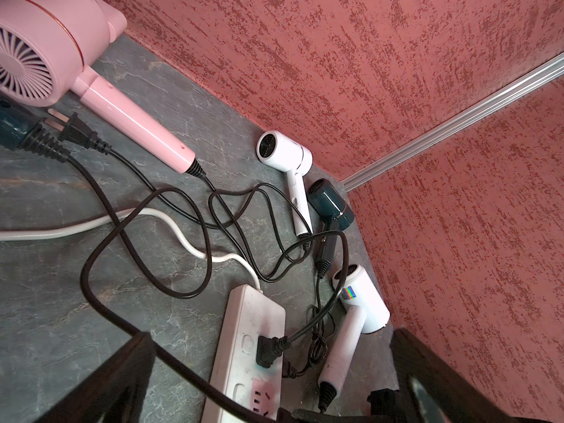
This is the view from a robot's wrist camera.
Someone behind the camera has a finger on the smooth pink plastic blow dryer seen at (32, 39). Should I tell them to slide it right or left to reach the power strip seen at (249, 383)?
Right
If you covered the half of the photo that does show the black plug seen at (75, 132), which half would stay visible, right or left?
Right
With a horizontal ruler's zero at the left edge of the photo, which has the smaller reading, the smooth pink plastic blow dryer seen at (32, 39) or the power strip seen at (249, 383)?
The smooth pink plastic blow dryer
When packing items in order from the camera's right side to its left side, would the gripper be packed after the black plug seen at (75, 132)?
No
